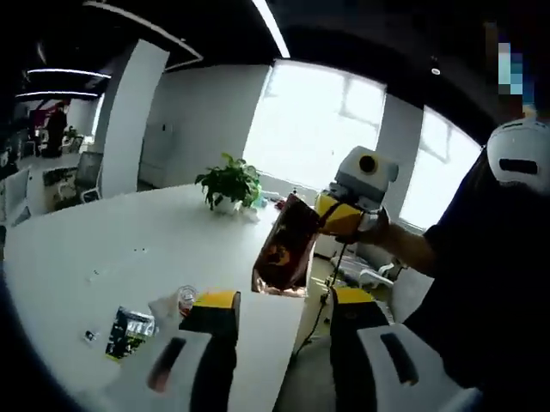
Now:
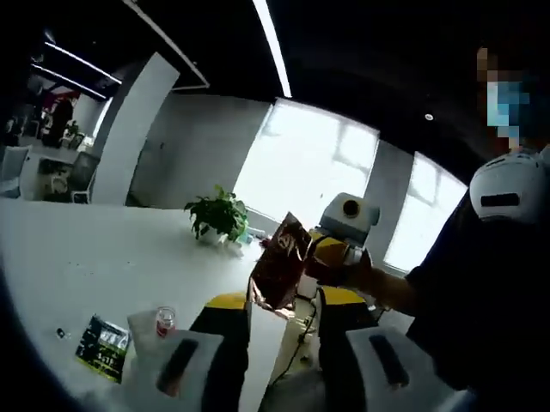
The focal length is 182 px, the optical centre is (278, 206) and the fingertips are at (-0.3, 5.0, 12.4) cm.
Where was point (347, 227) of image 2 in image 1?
[364, 184]
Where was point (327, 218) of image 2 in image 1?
[343, 174]
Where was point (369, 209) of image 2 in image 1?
[387, 166]
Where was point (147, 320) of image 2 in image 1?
[168, 303]
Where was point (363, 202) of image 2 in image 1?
[379, 157]
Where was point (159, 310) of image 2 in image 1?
[180, 290]
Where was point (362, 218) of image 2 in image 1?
[379, 175]
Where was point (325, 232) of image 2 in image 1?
[340, 190]
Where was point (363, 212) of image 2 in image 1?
[380, 169]
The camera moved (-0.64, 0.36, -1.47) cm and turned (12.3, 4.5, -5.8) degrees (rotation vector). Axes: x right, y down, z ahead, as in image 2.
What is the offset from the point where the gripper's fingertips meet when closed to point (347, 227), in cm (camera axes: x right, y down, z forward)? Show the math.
Same point in image 1: (364, 184)
Lens distortion: small
With the camera's turn undone = (364, 184) rotated by (-12.3, -4.5, 5.8) degrees = (347, 231)
Shift in y = 231 − 227 = 4 px, too small to triangulate
Depth ≈ 24.0 cm
Right of the camera ≈ 9.7 cm
Down from the camera ≈ 2.9 cm
From the fingertips = (right, down, depth) − fingertips = (9.7, 2.9, 24.0) − (-0.3, 5.0, 12.4) = (10.0, -2.1, 11.6) cm
Is that point where the fingertips would close? no
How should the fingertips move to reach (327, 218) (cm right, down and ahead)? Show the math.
Same point in image 1: (343, 174)
Lens distortion: small
With the camera's turn undone = (343, 174) rotated by (-12.3, -4.5, 5.8) degrees = (328, 219)
Shift in x = 328 − 327 = 1 px, too small to triangulate
Depth ≈ 25.5 cm
Right of the camera ≈ 7.1 cm
Down from the camera ≈ 1.7 cm
From the fingertips = (right, down, depth) − fingertips = (7.1, 1.7, 25.5) − (-0.3, 5.0, 12.4) = (7.4, -3.3, 13.1) cm
Is that point where the fingertips would close? no
